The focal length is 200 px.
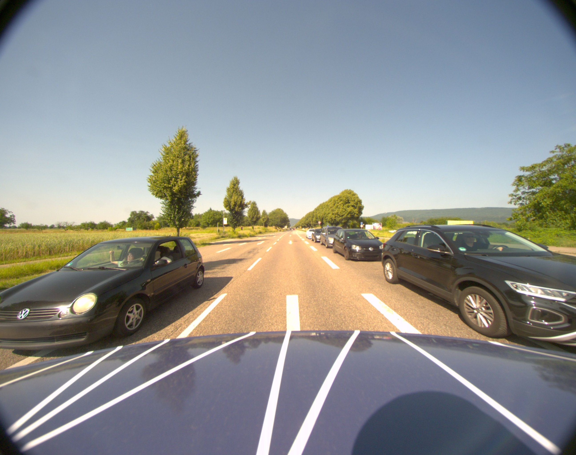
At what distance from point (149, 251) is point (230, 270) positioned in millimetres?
4738

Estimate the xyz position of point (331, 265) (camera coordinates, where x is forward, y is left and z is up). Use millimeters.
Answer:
(8771, -1831, -1542)

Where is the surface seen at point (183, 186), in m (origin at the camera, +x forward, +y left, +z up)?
(18.22, 9.50, 3.88)

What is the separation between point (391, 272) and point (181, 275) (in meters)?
5.10

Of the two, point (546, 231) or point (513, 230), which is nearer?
point (546, 231)

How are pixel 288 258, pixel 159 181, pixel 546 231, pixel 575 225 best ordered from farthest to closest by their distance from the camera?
pixel 546 231, pixel 575 225, pixel 159 181, pixel 288 258

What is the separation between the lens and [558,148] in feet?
70.2

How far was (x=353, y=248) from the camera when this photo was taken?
29.1 feet

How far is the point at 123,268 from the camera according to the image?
14.2 ft

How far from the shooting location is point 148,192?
18232mm

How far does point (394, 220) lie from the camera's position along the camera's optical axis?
7988 centimetres

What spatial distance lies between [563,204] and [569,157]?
7.02 metres

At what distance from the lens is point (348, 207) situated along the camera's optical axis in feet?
254

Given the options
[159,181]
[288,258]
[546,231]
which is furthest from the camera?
[546,231]

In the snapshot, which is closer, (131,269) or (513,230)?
(131,269)

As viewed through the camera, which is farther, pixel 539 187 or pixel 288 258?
pixel 539 187

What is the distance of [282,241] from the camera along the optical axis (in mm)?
24398

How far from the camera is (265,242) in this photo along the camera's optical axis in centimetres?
2296

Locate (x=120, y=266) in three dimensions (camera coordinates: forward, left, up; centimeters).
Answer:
(430, 358, -78)

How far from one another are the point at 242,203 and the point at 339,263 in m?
31.7

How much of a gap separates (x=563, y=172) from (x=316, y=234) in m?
25.3

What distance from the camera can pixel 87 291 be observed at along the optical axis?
292cm

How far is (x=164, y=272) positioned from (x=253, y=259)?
7285 mm
